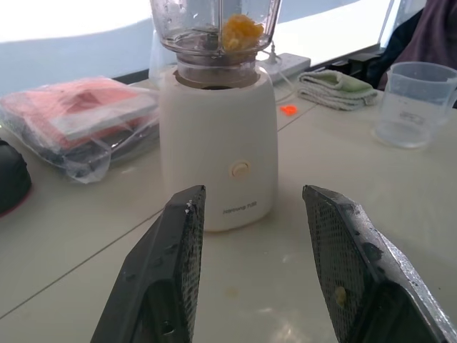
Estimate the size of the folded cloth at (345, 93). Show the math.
Real span ≈ 16.4 cm
Opposite edges: (298, 78), (374, 102)
Apparent span = sqrt((374 - 298)^2 + (102 - 78)^2) = 80 px
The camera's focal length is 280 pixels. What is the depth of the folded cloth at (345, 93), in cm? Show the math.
Depth = focal length * real span / apparent span = 280 * 16.4 / 80 = 57.4 cm
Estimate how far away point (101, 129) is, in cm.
38.2
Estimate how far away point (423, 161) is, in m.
0.42
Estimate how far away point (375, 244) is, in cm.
6.5
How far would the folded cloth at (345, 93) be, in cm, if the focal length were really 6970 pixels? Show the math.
Depth = focal length * real span / apparent span = 6970 * 16.4 / 80 = 1428.8 cm
